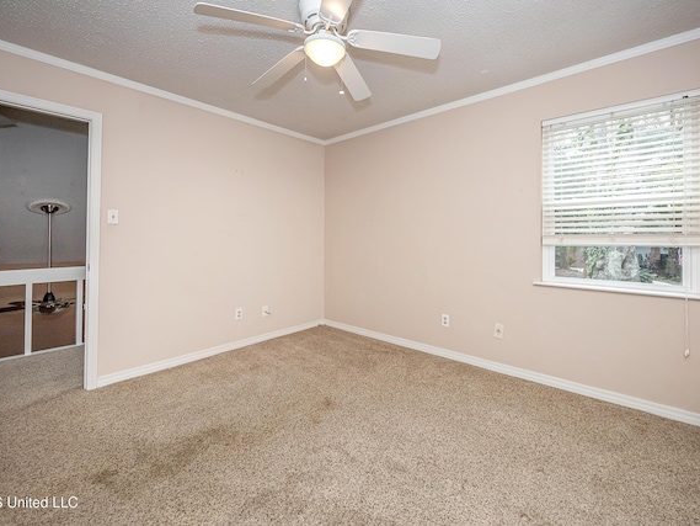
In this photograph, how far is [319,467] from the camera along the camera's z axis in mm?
1682

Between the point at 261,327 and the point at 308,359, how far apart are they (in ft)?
2.80

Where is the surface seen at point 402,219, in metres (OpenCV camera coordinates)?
(0.59, -0.47, 3.51)

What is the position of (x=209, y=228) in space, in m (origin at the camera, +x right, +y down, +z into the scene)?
(-1.39, -0.34, 3.31)

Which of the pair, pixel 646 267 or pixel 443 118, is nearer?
pixel 646 267

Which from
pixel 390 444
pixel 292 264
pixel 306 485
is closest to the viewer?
pixel 306 485

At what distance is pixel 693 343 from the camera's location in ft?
6.37

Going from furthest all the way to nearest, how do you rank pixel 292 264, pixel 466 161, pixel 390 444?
pixel 292 264 > pixel 466 161 > pixel 390 444

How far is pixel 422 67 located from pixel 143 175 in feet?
8.14

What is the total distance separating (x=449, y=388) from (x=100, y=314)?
9.36ft

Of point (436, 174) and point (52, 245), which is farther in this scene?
point (52, 245)

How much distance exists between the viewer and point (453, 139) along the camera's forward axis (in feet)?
10.0

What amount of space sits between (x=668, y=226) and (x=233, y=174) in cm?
367

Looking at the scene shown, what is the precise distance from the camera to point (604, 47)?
2.09m

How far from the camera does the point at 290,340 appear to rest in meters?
3.75

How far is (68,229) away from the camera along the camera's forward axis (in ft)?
15.0

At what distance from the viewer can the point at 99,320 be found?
105 inches

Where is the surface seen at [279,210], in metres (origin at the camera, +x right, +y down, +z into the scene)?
(-0.82, -0.63, 3.89)

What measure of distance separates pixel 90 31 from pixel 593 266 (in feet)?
12.6

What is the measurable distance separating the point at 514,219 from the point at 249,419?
2554mm

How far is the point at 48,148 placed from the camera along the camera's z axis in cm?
427

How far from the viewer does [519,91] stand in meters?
2.62

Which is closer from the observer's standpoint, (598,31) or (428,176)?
(598,31)
